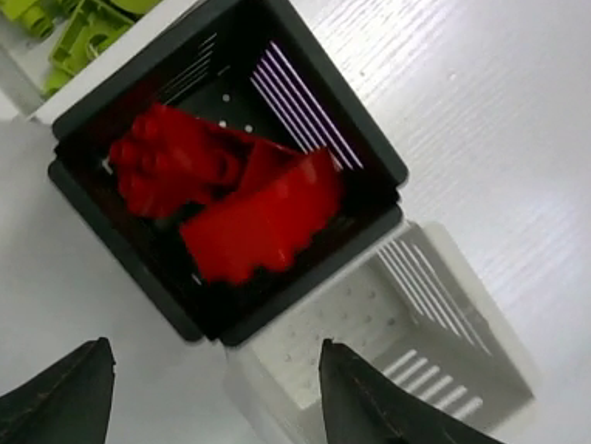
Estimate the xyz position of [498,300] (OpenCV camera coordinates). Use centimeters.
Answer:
(10.2, 4.0, 31.4)

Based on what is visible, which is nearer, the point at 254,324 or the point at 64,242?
the point at 254,324

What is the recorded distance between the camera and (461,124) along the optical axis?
304 millimetres

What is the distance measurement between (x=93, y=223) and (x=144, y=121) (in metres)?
0.064

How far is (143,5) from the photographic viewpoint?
243 mm

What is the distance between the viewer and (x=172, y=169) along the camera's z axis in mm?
227

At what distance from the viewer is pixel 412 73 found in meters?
0.298

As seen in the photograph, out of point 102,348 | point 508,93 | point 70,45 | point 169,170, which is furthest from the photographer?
point 508,93

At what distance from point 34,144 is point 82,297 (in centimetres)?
7.3

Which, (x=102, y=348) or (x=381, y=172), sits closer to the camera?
(x=102, y=348)

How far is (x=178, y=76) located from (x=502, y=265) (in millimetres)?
189

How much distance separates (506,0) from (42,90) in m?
0.217

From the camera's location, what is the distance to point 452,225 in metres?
0.307

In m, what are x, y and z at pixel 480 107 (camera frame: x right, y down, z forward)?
(0.088, -0.054, 0.305)

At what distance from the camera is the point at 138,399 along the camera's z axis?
0.930 ft

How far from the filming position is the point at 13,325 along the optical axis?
271mm

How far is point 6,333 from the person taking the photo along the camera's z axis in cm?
27.0

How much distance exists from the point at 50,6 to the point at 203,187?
0.103 meters

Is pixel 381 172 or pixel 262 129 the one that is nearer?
pixel 381 172

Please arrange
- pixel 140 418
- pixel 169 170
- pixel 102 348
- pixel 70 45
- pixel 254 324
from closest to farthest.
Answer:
pixel 102 348, pixel 254 324, pixel 169 170, pixel 70 45, pixel 140 418

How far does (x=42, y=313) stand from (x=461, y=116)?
220 mm

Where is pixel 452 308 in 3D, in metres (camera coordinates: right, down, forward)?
(0.057, 0.032, 0.224)

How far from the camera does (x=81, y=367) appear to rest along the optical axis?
11.7 cm
